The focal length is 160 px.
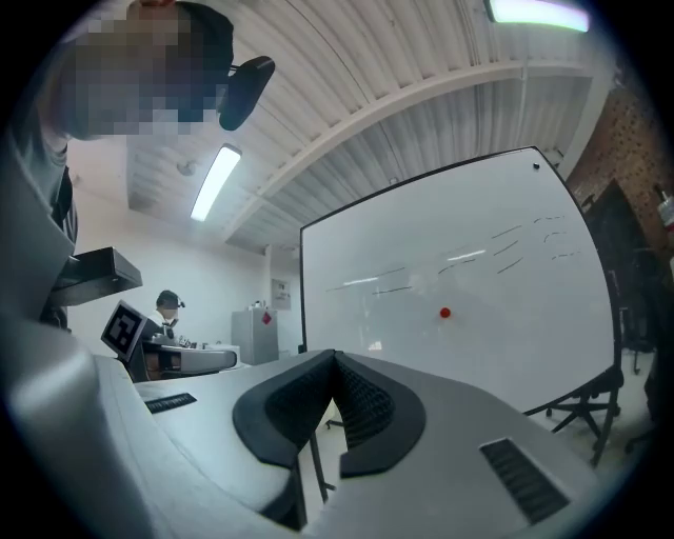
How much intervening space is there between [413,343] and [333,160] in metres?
2.263

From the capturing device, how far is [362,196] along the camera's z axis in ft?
8.619

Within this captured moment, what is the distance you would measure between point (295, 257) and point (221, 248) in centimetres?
185.1

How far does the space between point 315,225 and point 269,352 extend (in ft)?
8.526

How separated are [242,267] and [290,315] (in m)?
1.559

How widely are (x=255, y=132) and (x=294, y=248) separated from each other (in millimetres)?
2952

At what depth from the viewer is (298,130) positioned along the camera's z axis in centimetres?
146.6

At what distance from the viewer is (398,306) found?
58.1 centimetres

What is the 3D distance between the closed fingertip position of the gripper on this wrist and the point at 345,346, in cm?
61.1

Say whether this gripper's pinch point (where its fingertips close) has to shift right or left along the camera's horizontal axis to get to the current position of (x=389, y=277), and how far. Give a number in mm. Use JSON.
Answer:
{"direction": "right", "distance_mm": 224}

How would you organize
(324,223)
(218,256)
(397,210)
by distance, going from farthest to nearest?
(218,256) > (324,223) > (397,210)

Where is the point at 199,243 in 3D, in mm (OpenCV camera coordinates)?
(-2748, -509, 2628)

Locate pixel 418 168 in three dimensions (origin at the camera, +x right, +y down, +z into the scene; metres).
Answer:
(1.307, -1.579, 2.111)

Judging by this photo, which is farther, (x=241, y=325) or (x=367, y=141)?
(x=241, y=325)

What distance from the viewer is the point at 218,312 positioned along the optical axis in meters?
2.656

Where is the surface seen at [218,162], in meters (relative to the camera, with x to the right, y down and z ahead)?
(-1.185, -1.076, 1.219)

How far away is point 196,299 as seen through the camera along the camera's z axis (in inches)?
93.91

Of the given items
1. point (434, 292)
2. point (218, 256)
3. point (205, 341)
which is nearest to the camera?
point (434, 292)

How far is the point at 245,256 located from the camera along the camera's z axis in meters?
3.415

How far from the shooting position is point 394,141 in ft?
5.533

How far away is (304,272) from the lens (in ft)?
2.846

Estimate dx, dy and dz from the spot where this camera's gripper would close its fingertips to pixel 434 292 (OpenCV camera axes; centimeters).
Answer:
(36.7, 3.2, 41.9)

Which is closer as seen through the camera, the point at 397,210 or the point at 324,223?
the point at 397,210

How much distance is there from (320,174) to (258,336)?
2.771 metres

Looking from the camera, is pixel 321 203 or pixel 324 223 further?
pixel 321 203

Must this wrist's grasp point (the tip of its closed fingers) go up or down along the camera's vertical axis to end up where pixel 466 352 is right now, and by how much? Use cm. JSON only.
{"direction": "down", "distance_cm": 23.2}

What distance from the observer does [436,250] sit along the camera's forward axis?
1.822 ft
